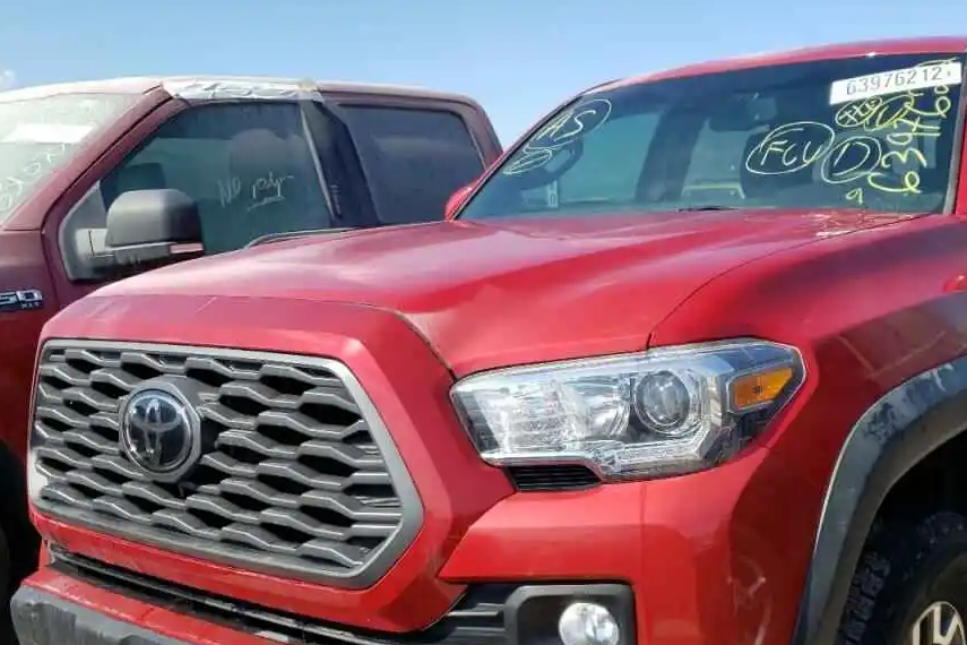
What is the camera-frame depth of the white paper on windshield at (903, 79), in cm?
305.7
